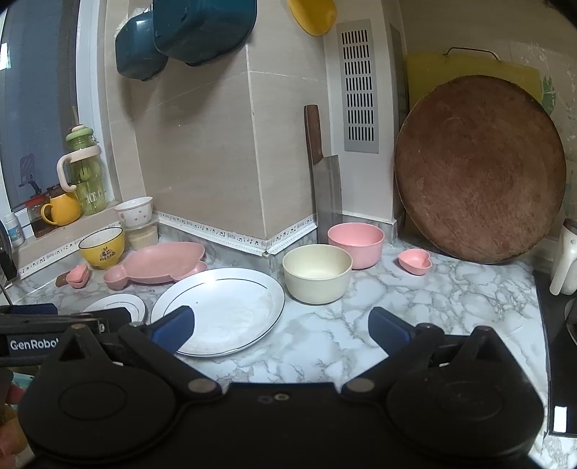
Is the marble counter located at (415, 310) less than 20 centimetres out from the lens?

no

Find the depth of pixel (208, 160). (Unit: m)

0.482 metres from the camera.

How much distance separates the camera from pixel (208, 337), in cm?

About 35.7 centimetres from the camera.

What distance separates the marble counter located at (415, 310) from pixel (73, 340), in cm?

~42.2 centimetres

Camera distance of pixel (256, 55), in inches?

It's about 13.6 inches away.

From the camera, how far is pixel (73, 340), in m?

0.067 metres, roughly.

